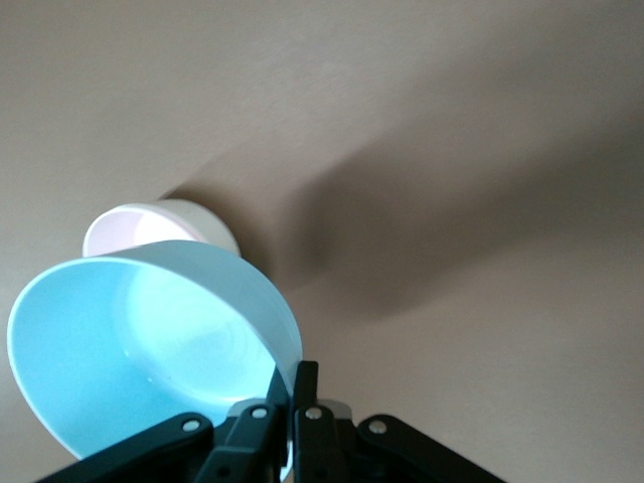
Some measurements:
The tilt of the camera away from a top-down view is 29°.
